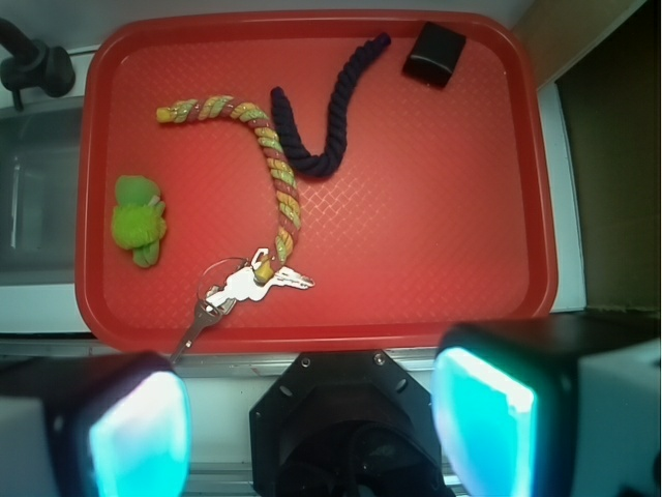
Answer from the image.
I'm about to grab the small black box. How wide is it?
about 4.3 centimetres
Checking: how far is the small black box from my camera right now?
about 30.1 centimetres
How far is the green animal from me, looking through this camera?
about 28.7 centimetres
